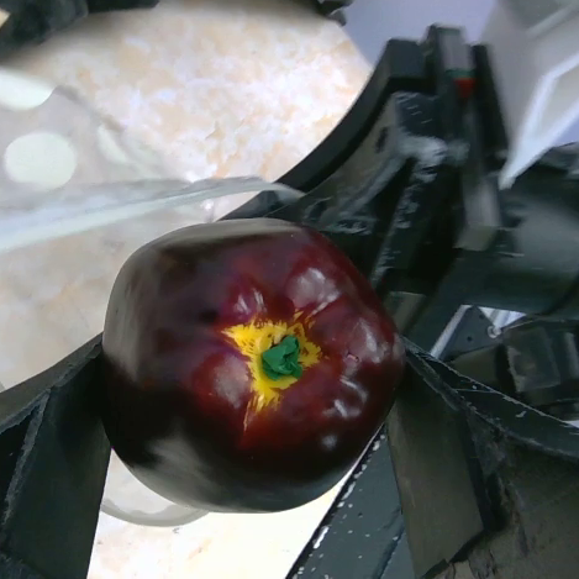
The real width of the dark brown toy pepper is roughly 6.7 cm.
